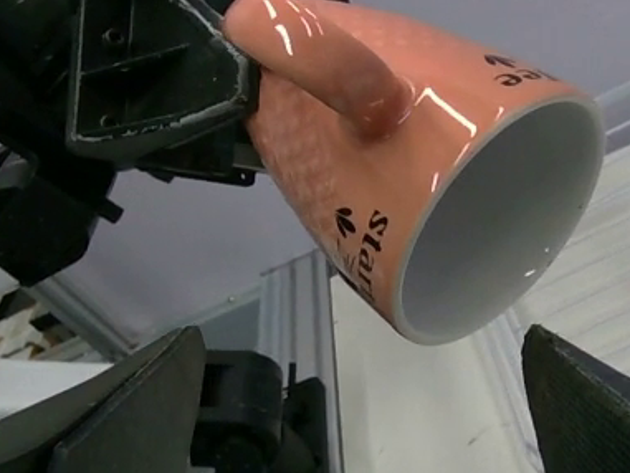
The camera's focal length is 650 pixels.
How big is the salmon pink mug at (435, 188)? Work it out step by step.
True size ≈ 8.9 cm
Endpoints: (253, 115), (566, 241)
Apparent size = √((566 - 253)² + (241 - 115)²) = 337 px
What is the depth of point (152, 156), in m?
0.228
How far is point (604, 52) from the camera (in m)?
0.643
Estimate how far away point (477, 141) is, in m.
0.122
